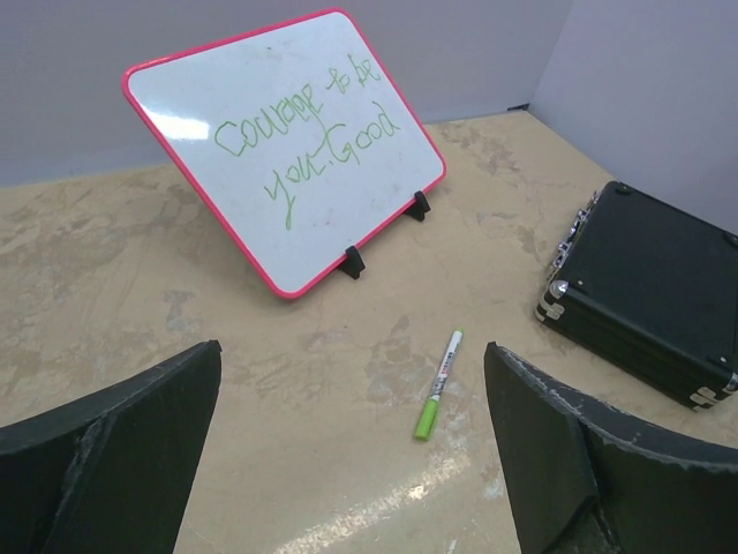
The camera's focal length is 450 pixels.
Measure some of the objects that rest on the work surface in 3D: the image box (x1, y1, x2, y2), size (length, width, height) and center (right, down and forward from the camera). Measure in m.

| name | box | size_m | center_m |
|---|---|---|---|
| black plastic stand | [338, 246, 366, 279] | [0.028, 0.014, 0.033] | [-0.019, -0.014, 0.530] |

